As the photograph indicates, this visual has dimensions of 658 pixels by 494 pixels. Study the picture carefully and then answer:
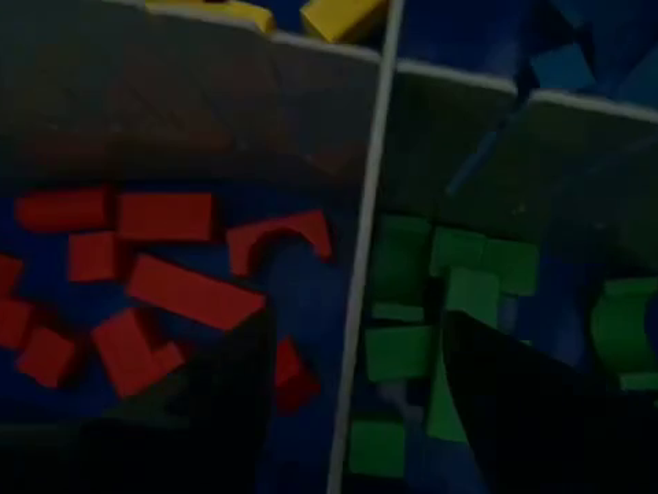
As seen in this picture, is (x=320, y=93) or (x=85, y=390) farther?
(x=85, y=390)

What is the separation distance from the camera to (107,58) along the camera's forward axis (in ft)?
0.440

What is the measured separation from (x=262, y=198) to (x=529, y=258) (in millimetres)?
170

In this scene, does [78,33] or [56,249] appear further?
[56,249]

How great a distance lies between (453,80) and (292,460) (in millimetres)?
247

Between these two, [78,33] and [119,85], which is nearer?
[78,33]

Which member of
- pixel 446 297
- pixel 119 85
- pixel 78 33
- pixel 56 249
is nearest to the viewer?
pixel 78 33

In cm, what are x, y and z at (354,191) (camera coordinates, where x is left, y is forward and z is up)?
(-1.4, 25.1, 3.1)

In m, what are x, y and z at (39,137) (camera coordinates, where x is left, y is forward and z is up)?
(0.137, 0.206, 0.051)

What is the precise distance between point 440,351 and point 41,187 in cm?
27.3

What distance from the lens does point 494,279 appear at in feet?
0.780

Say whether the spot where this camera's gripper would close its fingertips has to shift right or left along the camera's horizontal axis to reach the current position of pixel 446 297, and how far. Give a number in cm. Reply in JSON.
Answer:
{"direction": "right", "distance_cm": 5.6}

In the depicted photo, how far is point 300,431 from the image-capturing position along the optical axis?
28.0cm

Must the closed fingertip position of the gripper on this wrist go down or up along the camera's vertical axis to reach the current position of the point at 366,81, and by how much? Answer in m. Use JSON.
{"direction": "up", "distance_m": 0.067}

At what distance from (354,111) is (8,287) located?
283 millimetres

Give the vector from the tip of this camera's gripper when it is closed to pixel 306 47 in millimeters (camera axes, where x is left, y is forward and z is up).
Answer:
(15, 5, 72)

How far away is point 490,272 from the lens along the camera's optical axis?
25.5 centimetres

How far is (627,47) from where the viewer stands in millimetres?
284

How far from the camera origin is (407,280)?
0.267 meters

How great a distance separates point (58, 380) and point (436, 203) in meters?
0.250

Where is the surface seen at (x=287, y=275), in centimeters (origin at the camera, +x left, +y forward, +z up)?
(2.8, 29.2, -1.9)

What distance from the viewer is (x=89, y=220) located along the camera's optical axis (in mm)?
283

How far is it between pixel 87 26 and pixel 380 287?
196 mm

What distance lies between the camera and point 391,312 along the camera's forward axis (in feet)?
0.841

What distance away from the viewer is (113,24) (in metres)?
0.115

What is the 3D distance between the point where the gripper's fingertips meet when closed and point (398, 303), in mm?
149

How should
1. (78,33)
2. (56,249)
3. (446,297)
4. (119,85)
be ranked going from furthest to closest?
(56,249), (446,297), (119,85), (78,33)
